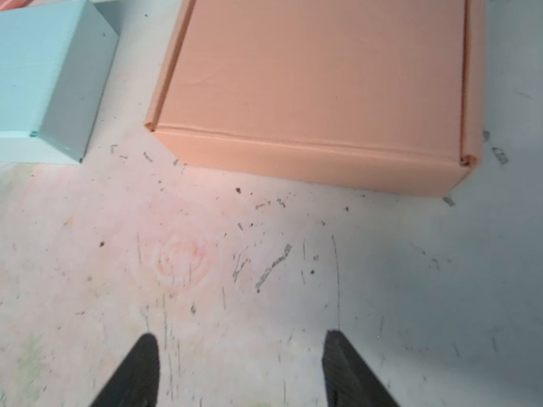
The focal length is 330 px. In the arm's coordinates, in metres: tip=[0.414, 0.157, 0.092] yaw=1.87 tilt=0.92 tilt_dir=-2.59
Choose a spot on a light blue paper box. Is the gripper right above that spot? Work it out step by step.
Light blue paper box: at (0, 86)
Going straight down, the gripper lands at: (282, 336)
Error right in the picture ≈ -0.181 m
Error up in the picture ≈ 0.148 m
Picture right, in the arm's axes = (cos(yaw), sin(yaw)) = (cos(1.87), sin(1.87)) = (-0.295, 0.956)
Picture up, in the arm's axes = (-sin(yaw), cos(yaw)) = (-0.956, -0.295)
Move = error right × picture right + error up × picture up = -0.181 × (-0.295, 0.956) + 0.148 × (-0.956, -0.295) = (-0.088, -0.217) m
Goal = tip + move = (0.414, 0.157) + (-0.088, -0.217) = (0.326, -0.060) m
Length of the move = √((-0.088)² + (-0.217)²) = 0.234 m
Lined up (within 0.02 m)? 0.234 ≥ 0.02, so no
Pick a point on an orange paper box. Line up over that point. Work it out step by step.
Orange paper box: at (321, 70)
Going straight down, the gripper lands at: (282, 336)
Error right in the picture ≈ 0.034 m
Error up in the picture ≈ 0.112 m
Picture right, in the arm's axes = (cos(yaw), sin(yaw)) = (cos(1.87), sin(1.87)) = (-0.295, 0.956)
Picture up, in the arm's axes = (-sin(yaw), cos(yaw)) = (-0.956, -0.295)
Move = error right × picture right + error up × picture up = 0.034 × (-0.295, 0.956) + 0.112 × (-0.956, -0.295) = (-0.117, -0.001) m
Goal = tip + move = (0.414, 0.157) + (-0.117, -0.001) = (0.297, 0.156) m
Length of the move = √((-0.117)² + (-0.001)²) = 0.117 m
Lined up already (within 0.02 m)? 0.117 ≥ 0.02, so no
